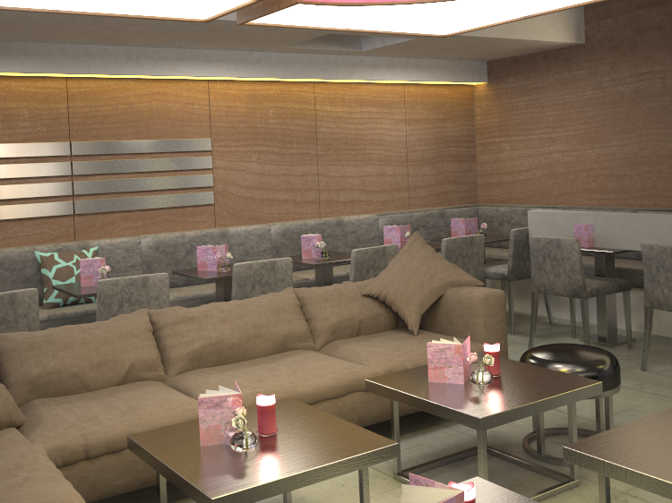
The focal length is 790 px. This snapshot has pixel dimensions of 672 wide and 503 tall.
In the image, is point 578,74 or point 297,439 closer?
point 297,439

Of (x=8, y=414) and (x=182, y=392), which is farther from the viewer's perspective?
(x=182, y=392)

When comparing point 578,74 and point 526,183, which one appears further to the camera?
point 526,183

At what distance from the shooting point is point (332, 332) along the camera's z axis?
4.04 meters

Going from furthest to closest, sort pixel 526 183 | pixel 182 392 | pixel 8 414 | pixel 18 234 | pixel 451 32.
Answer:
pixel 526 183 → pixel 18 234 → pixel 451 32 → pixel 182 392 → pixel 8 414

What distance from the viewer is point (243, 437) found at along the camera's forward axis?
8.36 feet

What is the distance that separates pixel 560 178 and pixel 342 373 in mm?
3924

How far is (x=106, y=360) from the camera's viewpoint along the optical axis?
11.1ft

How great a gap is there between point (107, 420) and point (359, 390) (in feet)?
3.66

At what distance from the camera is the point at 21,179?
5189 mm

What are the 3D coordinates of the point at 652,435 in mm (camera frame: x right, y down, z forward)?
(987, 570, 2571)

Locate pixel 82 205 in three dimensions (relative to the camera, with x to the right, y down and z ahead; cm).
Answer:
(-175, -32, 542)

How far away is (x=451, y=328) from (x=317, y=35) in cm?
229

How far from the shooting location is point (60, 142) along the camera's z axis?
5.30m

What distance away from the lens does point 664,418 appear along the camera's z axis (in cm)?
272

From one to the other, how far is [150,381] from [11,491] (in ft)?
3.81

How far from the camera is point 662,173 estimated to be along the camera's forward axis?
601 centimetres

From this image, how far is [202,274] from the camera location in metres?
4.91

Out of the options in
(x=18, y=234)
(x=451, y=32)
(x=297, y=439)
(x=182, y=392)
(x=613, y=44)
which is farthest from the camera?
(x=613, y=44)

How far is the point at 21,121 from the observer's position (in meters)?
5.16

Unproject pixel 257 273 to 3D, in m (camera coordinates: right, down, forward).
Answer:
(-0.45, 0.12, 4.57)

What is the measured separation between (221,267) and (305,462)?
8.62 feet

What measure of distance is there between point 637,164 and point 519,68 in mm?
1446
